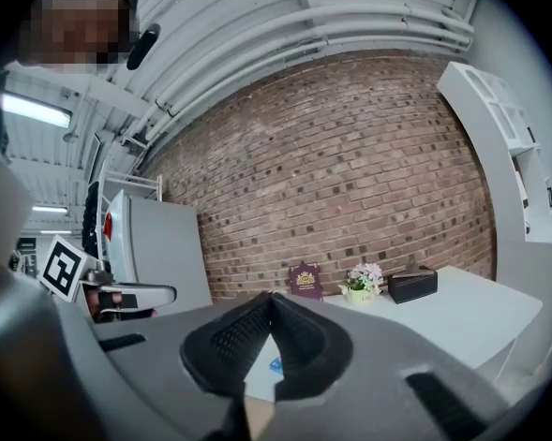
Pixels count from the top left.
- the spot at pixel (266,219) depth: 89.5 centimeters
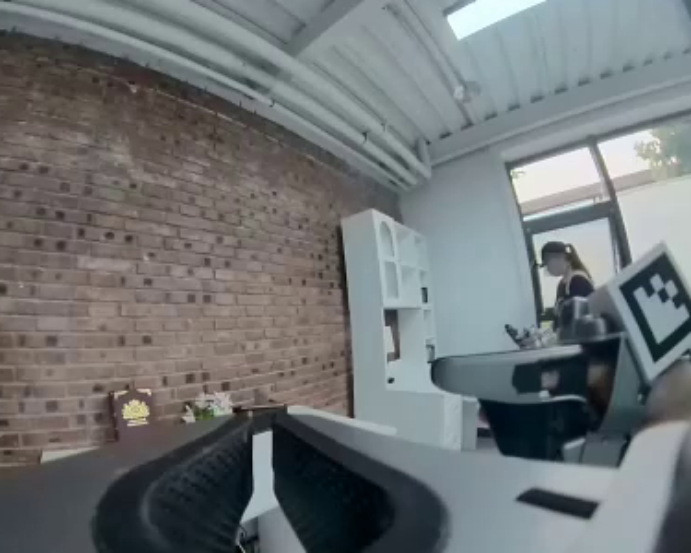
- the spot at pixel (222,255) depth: 124.1 centimeters
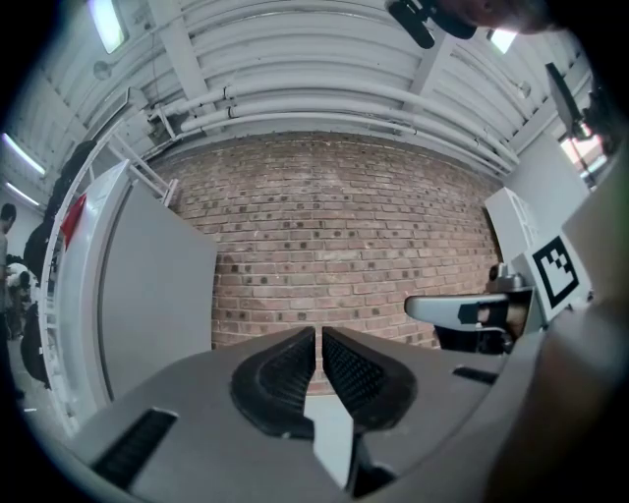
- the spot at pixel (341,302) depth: 69.1 centimeters
